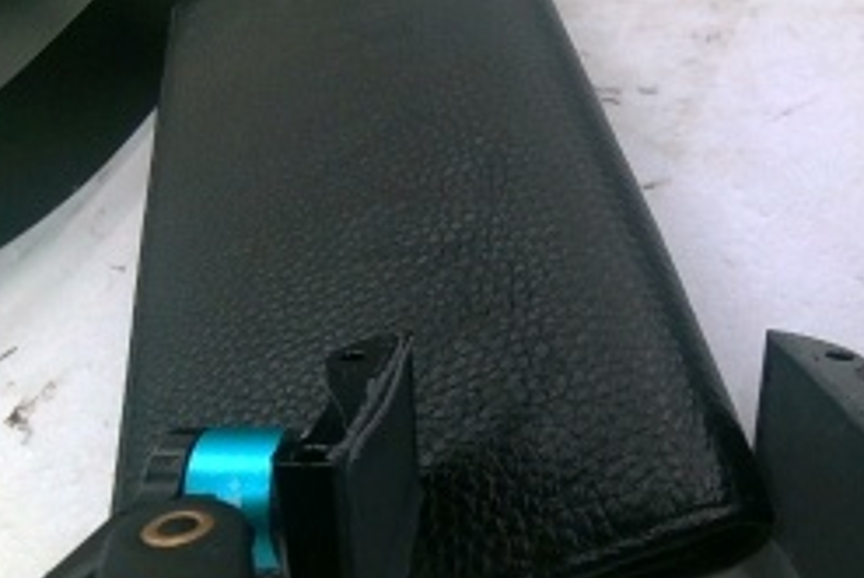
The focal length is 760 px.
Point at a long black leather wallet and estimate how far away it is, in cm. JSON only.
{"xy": [393, 190], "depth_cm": 14.1}
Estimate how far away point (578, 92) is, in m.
0.142
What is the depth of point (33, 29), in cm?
26.4
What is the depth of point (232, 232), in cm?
14.7
